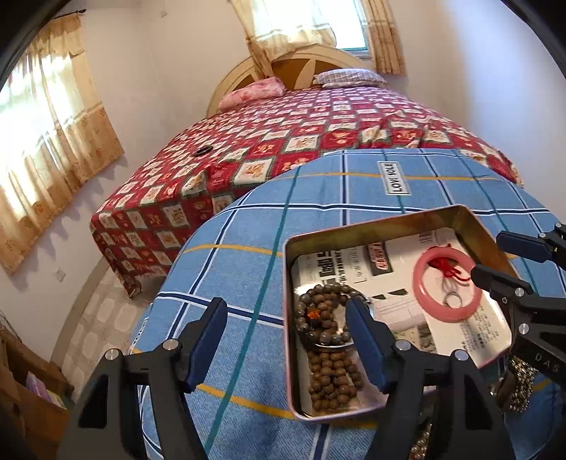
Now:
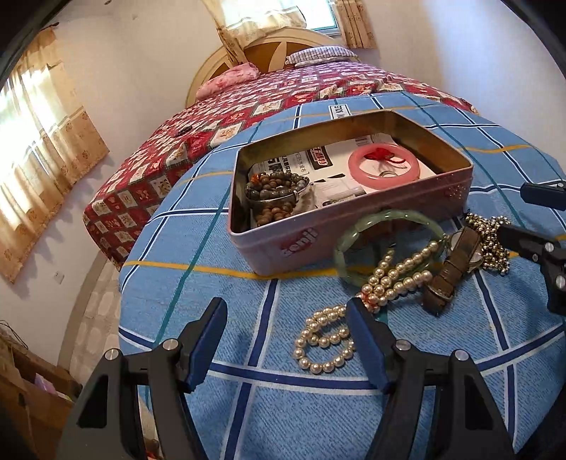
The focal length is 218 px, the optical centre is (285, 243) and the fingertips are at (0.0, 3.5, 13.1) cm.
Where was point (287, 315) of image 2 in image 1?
out of view
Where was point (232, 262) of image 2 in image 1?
[277, 398]
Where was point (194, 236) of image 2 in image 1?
[225, 349]
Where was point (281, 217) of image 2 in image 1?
[345, 375]
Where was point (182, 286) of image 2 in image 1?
[220, 419]
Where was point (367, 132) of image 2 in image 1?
[432, 225]
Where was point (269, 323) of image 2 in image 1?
out of view
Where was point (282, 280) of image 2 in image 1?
[333, 427]
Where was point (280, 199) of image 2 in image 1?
[344, 347]
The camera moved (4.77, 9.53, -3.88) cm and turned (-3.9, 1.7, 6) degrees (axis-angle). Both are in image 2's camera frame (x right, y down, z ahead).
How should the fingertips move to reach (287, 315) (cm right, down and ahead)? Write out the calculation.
In image 1: out of view, so can't triangulate
Depth: about 14.0 cm
Right of the camera: about 0.2 cm
Down from the camera: about 4.8 cm
From the fingertips = (right, down, depth) - fingertips = (0.2, 4.8, 14.0) - (0.0, 3.5, 13.1) = (0.2, 1.3, 0.9) cm
Between the fingers? maybe
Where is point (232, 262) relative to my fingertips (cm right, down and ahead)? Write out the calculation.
In image 1: (277, 398)
Lens distortion: too large to triangulate
Depth: about 18.3 cm
Right of the camera = (x - centre x) * depth / focal length = (232 - 285) * 18.3 / 218 = -4.4 cm
Down from the camera = (y - centre y) * depth / focal length = (262 - 243) * 18.3 / 218 = 1.6 cm
From the fingertips = (right, down, depth) - fingertips = (-4.4, 1.6, 18.3) - (0.0, 3.5, 13.1) = (-4.4, -1.9, 5.2) cm
Between the fingers? no
